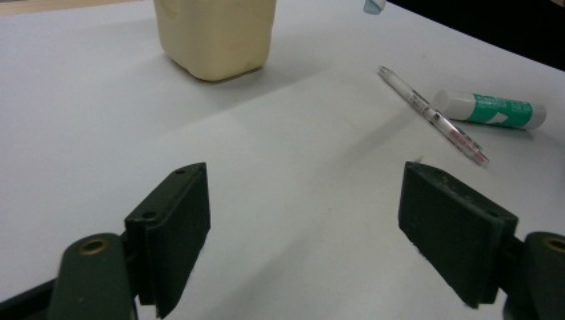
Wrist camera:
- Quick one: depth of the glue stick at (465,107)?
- Close to 25.9 cm.
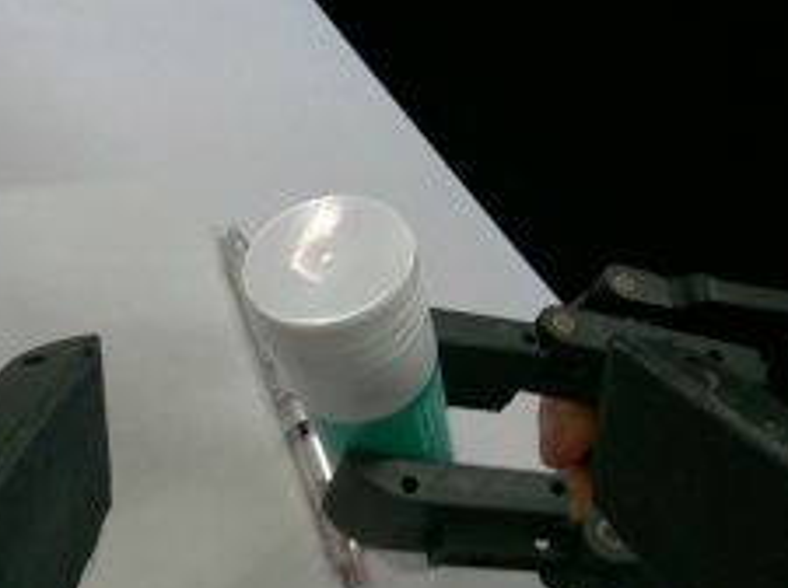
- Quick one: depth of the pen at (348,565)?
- Close to 24.1 cm.
